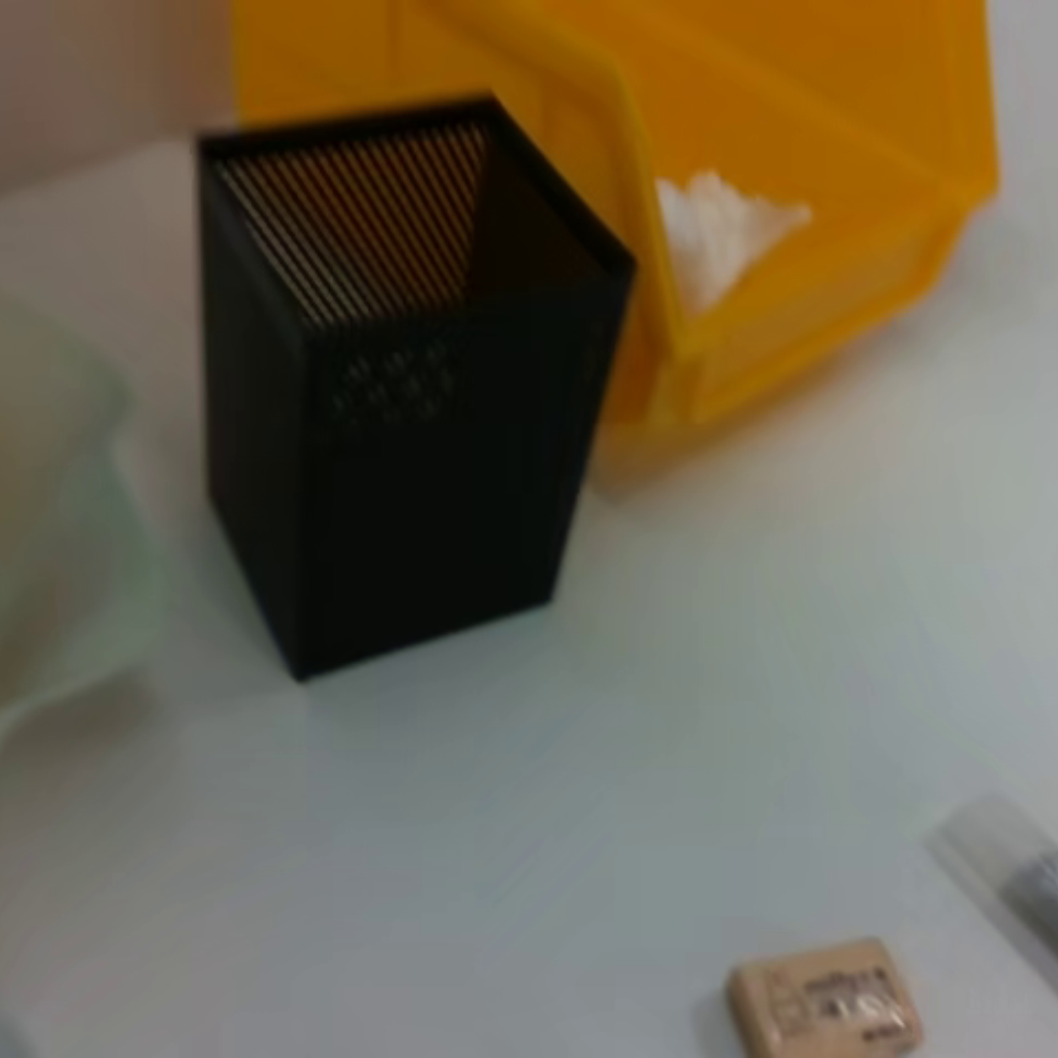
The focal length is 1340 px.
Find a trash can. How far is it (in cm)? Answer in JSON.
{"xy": [805, 113], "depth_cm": 42.1}
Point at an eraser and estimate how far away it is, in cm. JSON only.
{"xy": [827, 997], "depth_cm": 26.9}
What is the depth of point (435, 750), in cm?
31.4
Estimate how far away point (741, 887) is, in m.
0.298
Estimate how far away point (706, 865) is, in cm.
30.1
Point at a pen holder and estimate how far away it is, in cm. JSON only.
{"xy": [397, 439], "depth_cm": 27.3}
